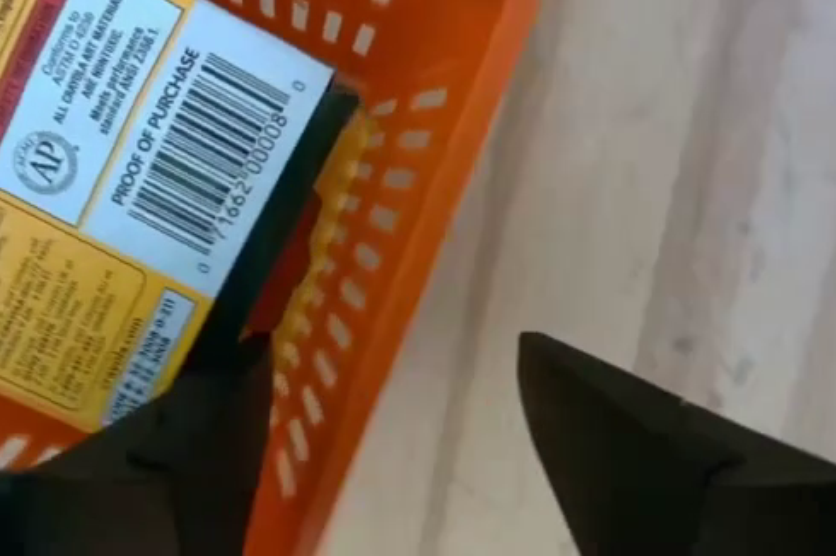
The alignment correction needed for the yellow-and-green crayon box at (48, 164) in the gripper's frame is 5.3 centimetres to the left and 4.0 centimetres up.
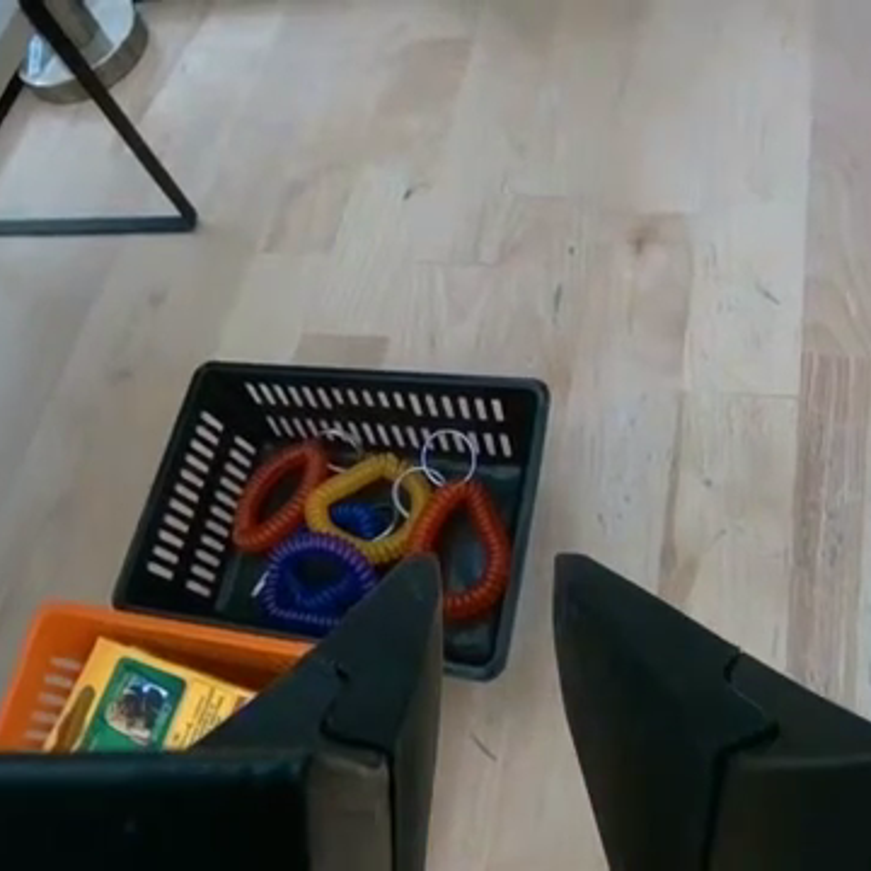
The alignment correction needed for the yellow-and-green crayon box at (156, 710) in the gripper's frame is 10.7 centimetres to the left and 13.4 centimetres down.
